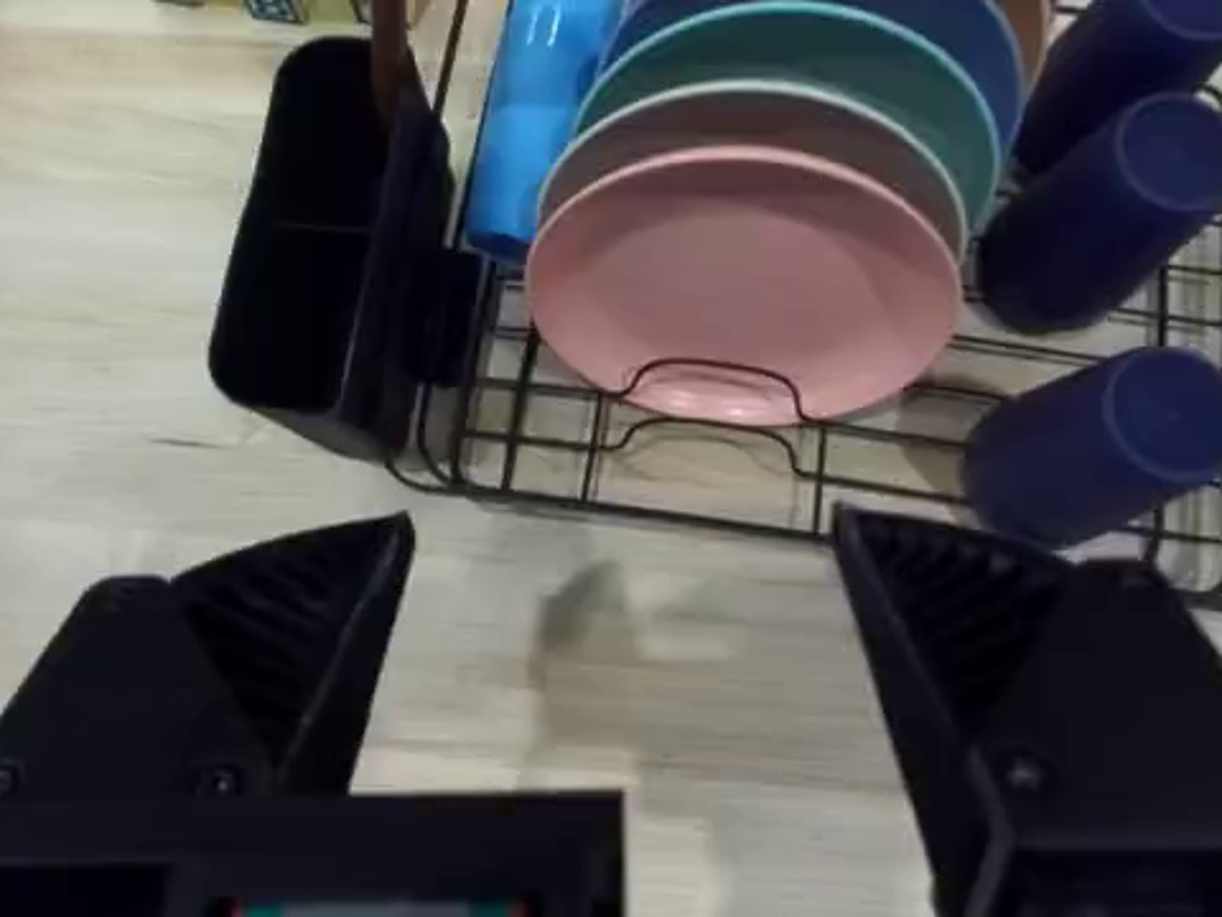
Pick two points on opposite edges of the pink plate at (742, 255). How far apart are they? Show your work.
Physical size ≈ 17.1 cm
Edges: (528, 285), (958, 285)
Size in the image = 958 - 528 = 430 px
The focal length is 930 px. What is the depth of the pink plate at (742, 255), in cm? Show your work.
Distance from the camera = focal length · physical size / size in the image = 930 · 17.1 / 430 = 37.0 cm
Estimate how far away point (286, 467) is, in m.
0.46
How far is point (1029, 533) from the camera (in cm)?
42.0
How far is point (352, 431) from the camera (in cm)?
35.9
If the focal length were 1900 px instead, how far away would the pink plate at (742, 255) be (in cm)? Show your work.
Distance from the camera = focal length · physical size / size in the image = 1900 · 17.1 / 430 = 75.6 cm
